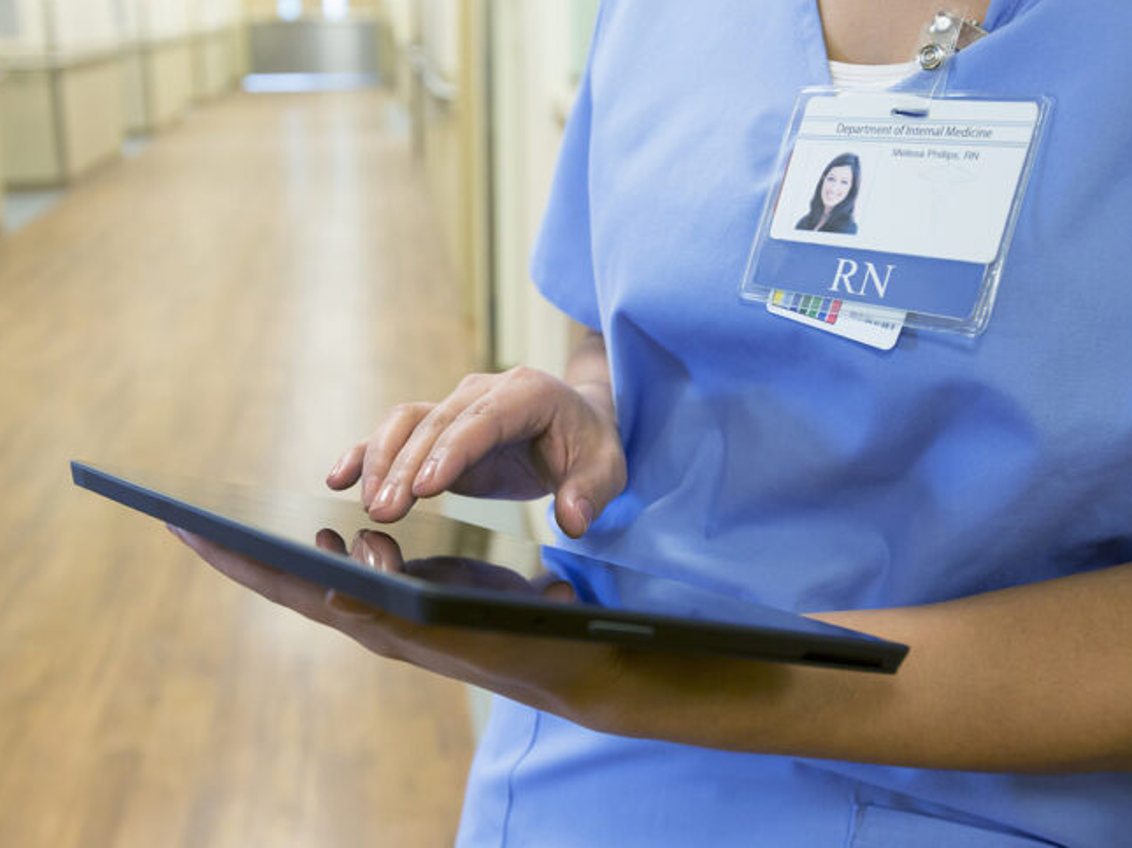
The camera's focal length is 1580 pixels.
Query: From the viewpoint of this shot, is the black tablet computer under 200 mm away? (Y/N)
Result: N
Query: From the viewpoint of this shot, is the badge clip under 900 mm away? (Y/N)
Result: Y
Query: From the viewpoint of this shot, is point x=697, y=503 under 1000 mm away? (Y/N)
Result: Y
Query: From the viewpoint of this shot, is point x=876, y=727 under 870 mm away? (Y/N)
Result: Y
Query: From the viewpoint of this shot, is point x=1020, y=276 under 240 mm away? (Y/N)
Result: N
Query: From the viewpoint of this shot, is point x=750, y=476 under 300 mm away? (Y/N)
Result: N
